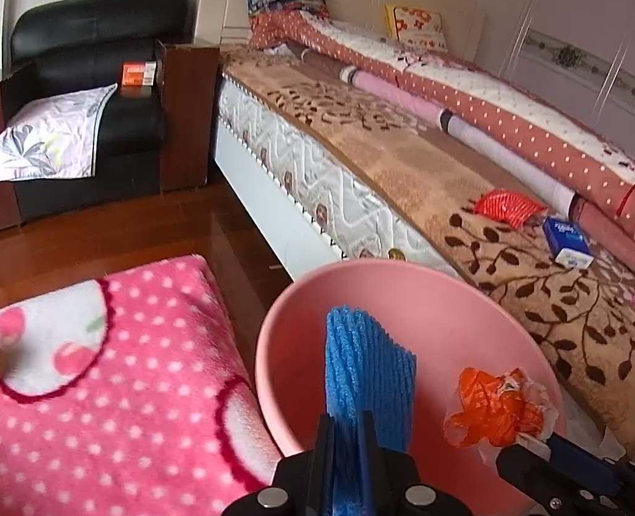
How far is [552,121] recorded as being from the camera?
533 mm

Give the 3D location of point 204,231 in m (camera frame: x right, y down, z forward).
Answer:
(-0.363, -0.092, 1.188)

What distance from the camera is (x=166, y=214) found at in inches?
48.51

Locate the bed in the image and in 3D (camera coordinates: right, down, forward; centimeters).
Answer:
(473, 207), at (21.2, -7.6, 49.1)

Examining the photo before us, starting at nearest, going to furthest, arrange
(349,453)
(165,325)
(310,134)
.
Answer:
(349,453), (165,325), (310,134)

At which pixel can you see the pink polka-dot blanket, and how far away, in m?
[104, 435], 0.183 m

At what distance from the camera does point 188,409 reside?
0.20 m

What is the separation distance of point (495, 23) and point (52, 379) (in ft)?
9.86

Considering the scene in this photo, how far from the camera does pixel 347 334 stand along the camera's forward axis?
0.15m

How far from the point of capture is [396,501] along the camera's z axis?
6.9 centimetres

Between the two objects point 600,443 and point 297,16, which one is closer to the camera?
point 600,443

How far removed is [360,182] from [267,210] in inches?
16.69

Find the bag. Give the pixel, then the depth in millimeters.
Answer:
(498, 405), 162 millimeters

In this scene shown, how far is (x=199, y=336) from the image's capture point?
0.811 feet

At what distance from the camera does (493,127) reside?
62.1 centimetres

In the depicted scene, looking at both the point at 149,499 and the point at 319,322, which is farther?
the point at 319,322

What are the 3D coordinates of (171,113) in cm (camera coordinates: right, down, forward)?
(-48.4, -49.7, 113.6)

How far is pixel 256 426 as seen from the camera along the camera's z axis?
0.659 feet

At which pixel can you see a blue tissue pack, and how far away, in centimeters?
[568,241], 41.5 centimeters

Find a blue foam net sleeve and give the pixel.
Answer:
(369, 380)

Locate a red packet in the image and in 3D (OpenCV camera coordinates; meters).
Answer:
(510, 204), at (0.251, -0.080, 0.454)

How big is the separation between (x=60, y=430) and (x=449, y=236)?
453 mm

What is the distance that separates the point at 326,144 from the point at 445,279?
43.9cm
